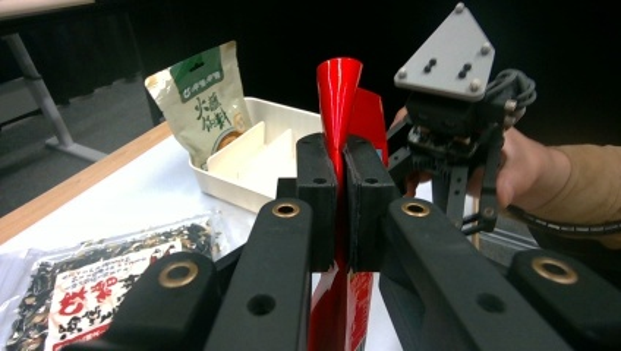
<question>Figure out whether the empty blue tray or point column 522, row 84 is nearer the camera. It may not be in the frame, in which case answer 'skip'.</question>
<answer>skip</answer>
